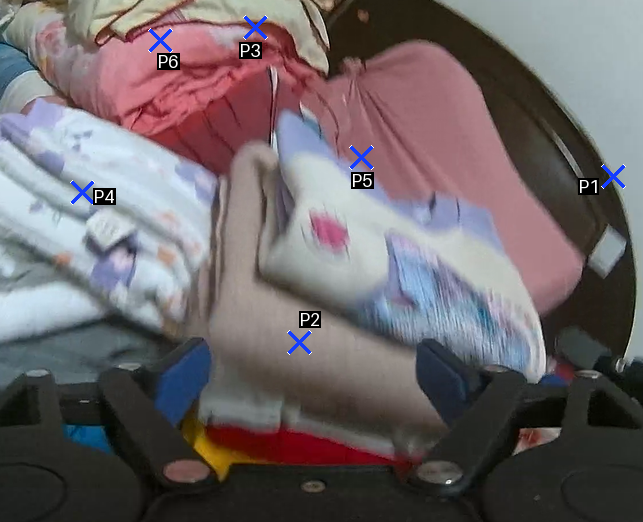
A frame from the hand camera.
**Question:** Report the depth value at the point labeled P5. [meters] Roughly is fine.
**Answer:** 0.71

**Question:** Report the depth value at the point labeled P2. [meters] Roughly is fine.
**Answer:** 0.20

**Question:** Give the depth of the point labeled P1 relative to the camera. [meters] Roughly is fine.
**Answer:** 0.74

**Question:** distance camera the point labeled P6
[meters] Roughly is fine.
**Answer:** 0.43

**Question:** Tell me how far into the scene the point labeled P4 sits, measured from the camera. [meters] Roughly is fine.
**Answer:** 0.23

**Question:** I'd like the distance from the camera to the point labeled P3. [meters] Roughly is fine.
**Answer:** 0.53

